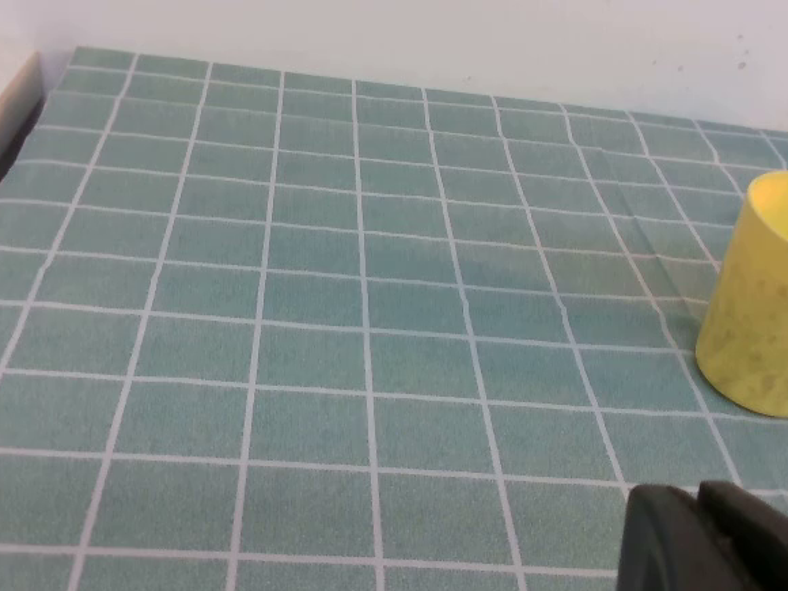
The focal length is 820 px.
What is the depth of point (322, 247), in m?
0.412
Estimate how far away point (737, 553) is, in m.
0.093
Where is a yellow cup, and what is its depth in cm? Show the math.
Location: (764, 310)
Opposite edges: (751, 181), (751, 410)
Apparent span = 410 - 181 = 229 px
Physical span ≈ 9.7 cm
Depth = focal length * physical span / apparent span = 820 * 9.7 / 229 = 34.7 cm
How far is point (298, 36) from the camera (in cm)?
55.3
